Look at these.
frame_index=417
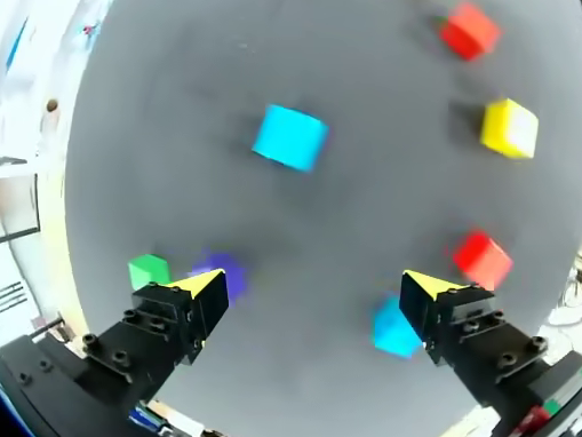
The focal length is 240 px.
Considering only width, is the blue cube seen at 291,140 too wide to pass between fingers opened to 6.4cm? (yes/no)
No.
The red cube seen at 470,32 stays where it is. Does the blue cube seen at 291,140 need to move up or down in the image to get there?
Up.
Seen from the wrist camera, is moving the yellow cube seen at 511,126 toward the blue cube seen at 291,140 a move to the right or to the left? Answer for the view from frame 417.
Left.
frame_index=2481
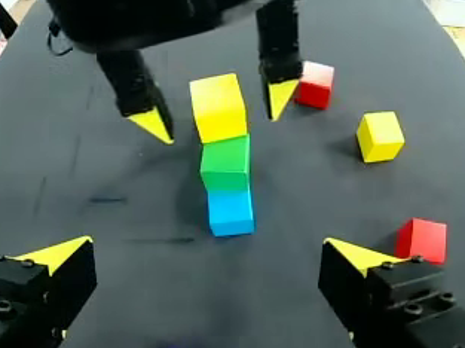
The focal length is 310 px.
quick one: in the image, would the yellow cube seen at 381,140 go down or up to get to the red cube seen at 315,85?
Up.
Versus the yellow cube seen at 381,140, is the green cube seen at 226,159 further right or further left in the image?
Left.
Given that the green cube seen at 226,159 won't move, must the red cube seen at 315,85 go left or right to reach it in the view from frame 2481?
Left.
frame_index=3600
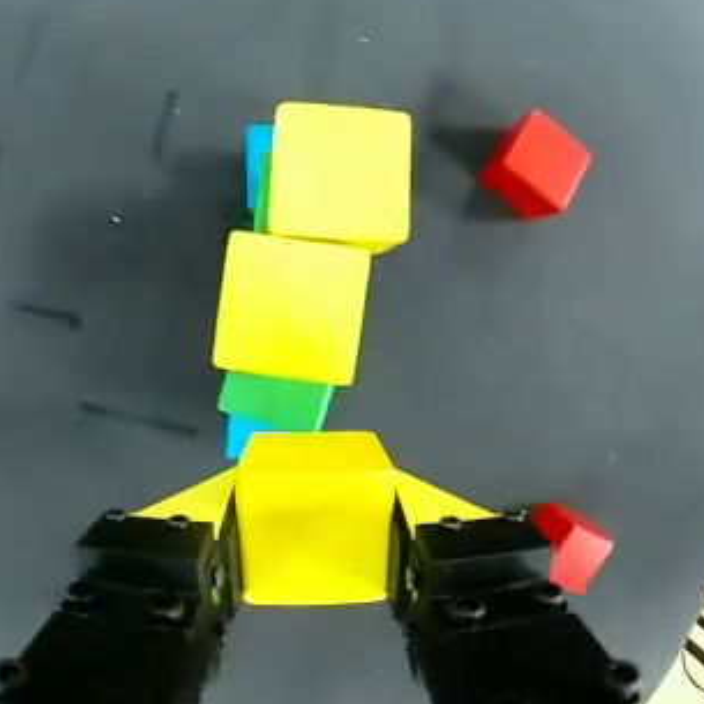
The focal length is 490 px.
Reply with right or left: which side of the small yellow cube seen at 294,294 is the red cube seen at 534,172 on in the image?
Right.
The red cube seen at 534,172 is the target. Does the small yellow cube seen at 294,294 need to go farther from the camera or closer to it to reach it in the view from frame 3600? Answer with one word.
Farther.
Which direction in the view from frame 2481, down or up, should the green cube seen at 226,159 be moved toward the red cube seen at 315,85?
Up.
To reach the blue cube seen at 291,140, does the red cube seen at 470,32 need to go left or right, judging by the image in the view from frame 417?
Left.
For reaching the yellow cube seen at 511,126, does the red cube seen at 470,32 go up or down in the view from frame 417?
Down.
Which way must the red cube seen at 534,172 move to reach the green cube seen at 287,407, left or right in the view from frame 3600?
Left.
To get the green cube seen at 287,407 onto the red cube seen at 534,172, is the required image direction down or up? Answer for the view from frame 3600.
Up.
